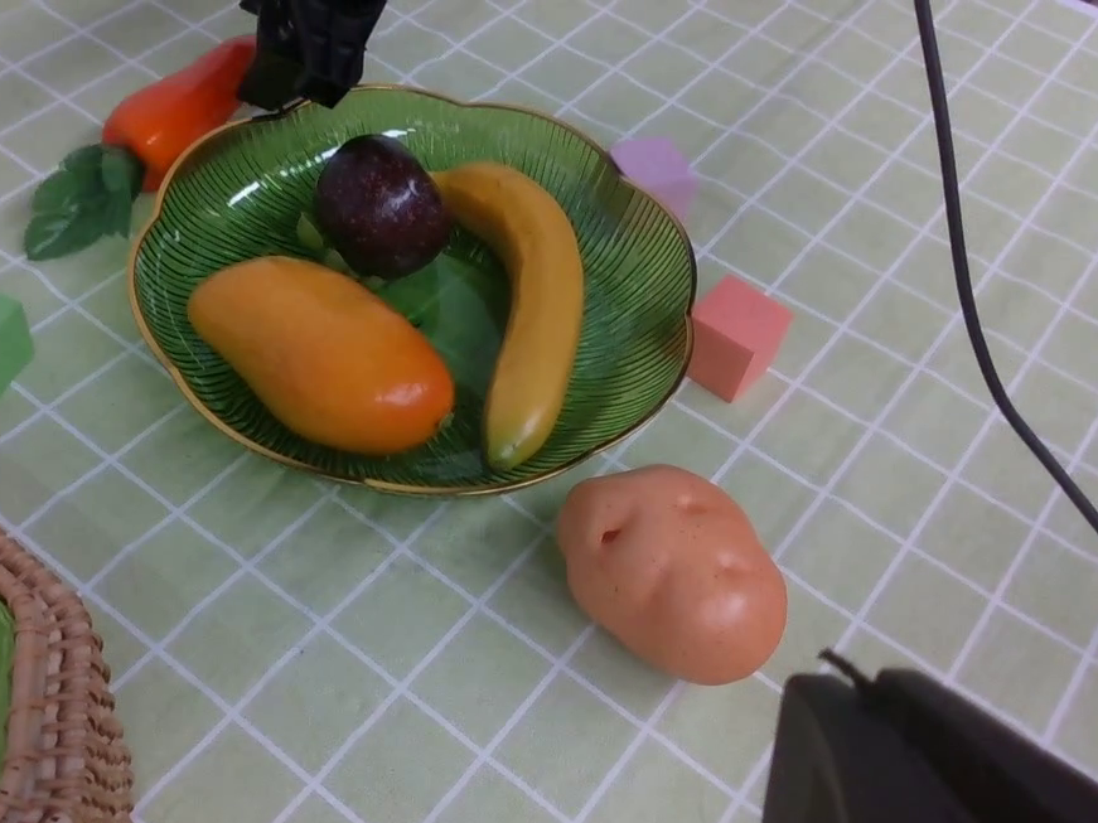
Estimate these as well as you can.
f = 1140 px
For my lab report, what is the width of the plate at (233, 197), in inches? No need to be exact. ~10 in
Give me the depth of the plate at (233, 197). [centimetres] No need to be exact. ~55 cm
